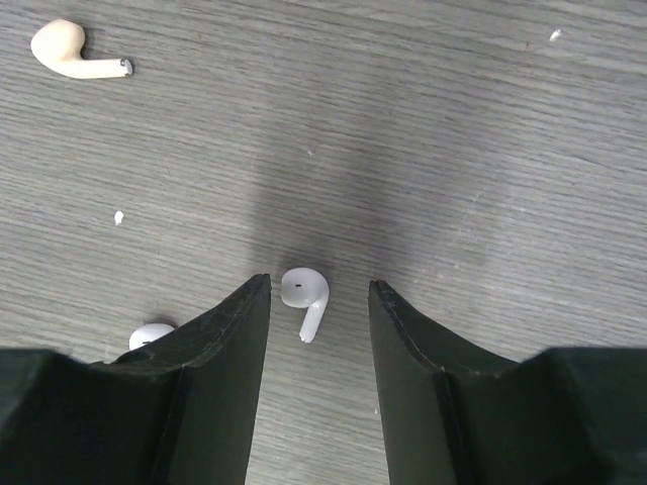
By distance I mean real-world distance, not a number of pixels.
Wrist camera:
<question>I'm wondering how far the spot at x=420, y=363 is from the spot at x=2, y=292.</question>
<answer>It's about 19 centimetres.</answer>
<question>Estimate how far from the lens the spot at x=2, y=292 is.</question>
<answer>Depth: 17 centimetres.</answer>
<question>Could you estimate how far the spot at x=96, y=135 is from the camera?</question>
<answer>Roughly 15 centimetres from the viewpoint.</answer>
<question>How far away does the spot at x=337, y=234 sit from the point where this was shot?</question>
<answer>Roughly 15 centimetres.</answer>
